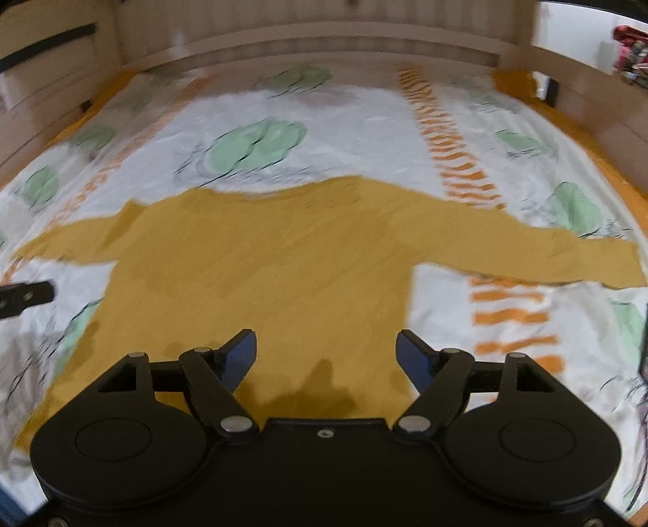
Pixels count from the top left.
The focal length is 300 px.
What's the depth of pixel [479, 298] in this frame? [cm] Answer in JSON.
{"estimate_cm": 29.1}

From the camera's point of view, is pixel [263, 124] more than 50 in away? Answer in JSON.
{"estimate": false}

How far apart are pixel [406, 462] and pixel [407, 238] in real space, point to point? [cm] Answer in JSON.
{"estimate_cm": 32.5}

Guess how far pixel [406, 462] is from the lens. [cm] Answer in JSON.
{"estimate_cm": 4.6}

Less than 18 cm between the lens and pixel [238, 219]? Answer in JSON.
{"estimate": false}

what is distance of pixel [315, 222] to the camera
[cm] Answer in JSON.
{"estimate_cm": 38.5}

